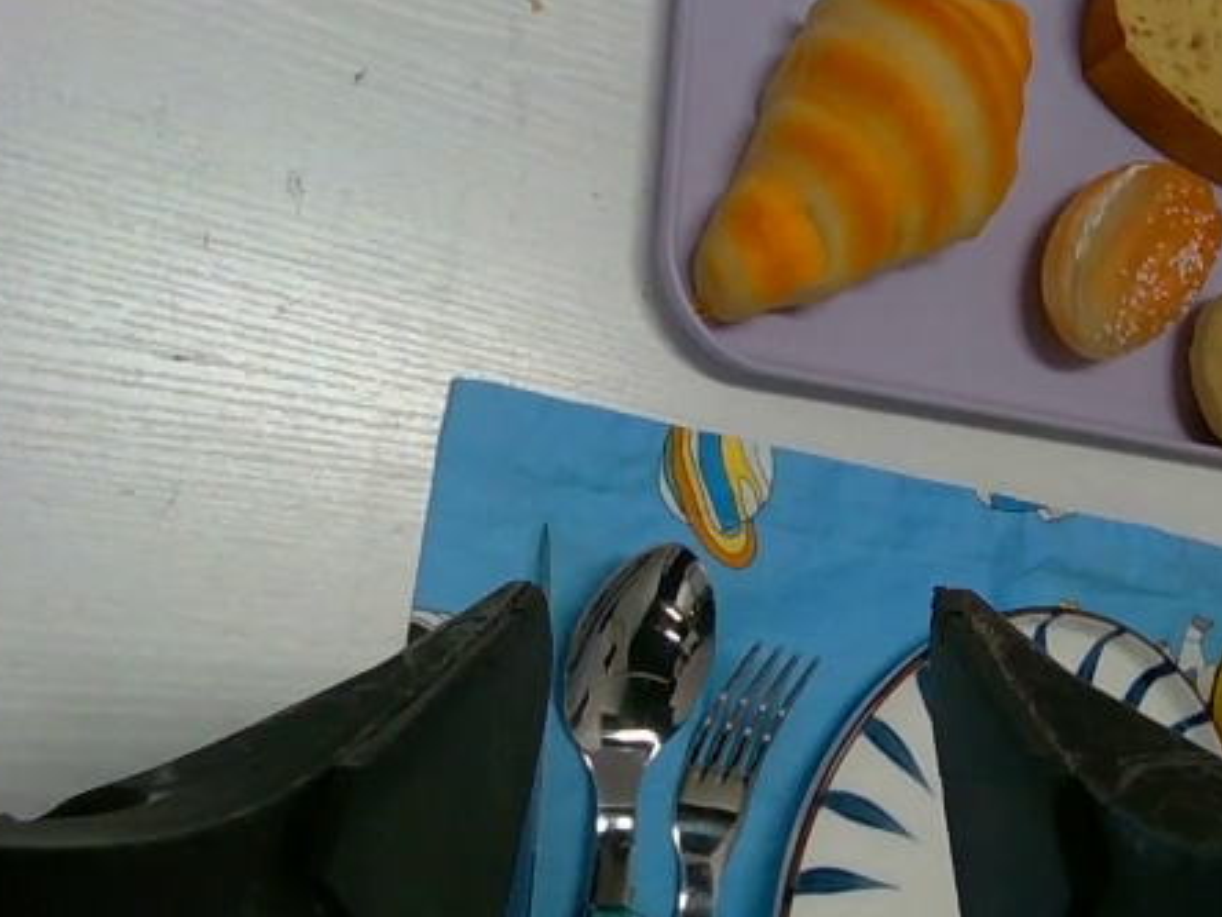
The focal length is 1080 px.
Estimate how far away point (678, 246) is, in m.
0.31
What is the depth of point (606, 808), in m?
0.29
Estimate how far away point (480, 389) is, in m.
0.28
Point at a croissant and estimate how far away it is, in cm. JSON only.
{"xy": [879, 163], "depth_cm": 30.3}
